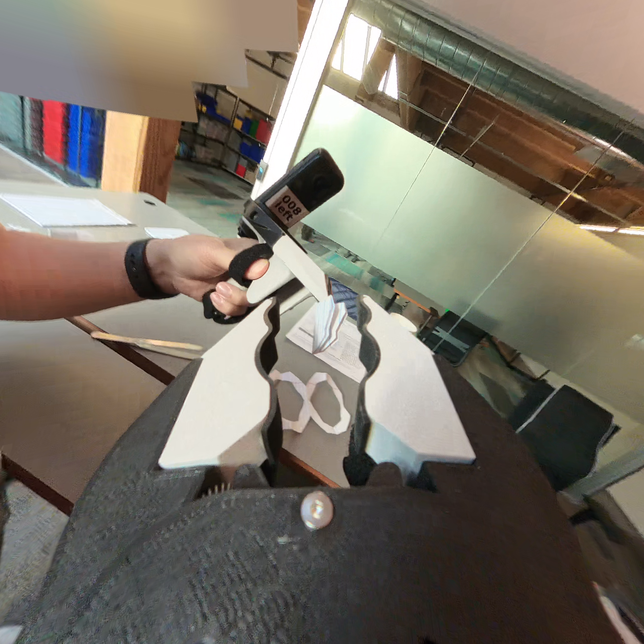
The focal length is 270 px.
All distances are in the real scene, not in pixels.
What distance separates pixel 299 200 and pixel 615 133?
319.3cm

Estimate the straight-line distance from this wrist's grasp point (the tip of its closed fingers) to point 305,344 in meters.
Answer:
0.514

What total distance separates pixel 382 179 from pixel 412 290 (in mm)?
1482

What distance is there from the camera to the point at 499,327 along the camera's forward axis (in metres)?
2.215

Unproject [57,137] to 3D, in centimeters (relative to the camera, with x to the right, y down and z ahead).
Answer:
(-296.9, -207.9, 303.7)

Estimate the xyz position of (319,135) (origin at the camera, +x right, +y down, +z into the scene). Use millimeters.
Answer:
(-22, -1433, 2078)

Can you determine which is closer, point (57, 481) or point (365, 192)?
point (57, 481)

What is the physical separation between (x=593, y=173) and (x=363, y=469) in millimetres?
6491

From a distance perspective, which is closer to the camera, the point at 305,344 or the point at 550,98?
the point at 305,344

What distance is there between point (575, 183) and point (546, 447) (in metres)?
5.754

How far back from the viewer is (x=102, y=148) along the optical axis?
3087 mm

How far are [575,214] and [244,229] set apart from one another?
6684mm

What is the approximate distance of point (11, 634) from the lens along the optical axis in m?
0.524

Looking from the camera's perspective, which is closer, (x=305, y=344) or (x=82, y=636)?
(x=82, y=636)

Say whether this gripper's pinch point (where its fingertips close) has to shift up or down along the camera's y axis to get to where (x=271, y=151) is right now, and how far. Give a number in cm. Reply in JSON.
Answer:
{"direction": "up", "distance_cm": 134.4}

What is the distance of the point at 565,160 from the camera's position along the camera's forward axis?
453.3 cm

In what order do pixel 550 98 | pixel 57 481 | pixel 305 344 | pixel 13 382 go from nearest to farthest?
pixel 57 481 → pixel 13 382 → pixel 305 344 → pixel 550 98

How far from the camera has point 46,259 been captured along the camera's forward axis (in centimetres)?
27.7

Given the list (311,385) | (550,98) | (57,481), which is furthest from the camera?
(550,98)

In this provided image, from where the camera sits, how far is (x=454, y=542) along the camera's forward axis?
46 mm

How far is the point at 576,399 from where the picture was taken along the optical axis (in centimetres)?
146.3

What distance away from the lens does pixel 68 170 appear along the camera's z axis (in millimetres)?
3163

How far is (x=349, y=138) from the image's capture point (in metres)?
2.029

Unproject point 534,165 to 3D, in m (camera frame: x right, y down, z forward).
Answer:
(3.806, -2.801, 4.847)

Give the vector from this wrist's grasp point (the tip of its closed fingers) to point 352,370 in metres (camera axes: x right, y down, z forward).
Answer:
(0.076, 0.133, 0.512)

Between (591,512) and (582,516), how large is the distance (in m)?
0.064

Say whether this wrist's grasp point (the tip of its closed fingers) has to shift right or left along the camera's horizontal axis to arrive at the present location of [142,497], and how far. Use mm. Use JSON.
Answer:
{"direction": "left", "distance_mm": 35}
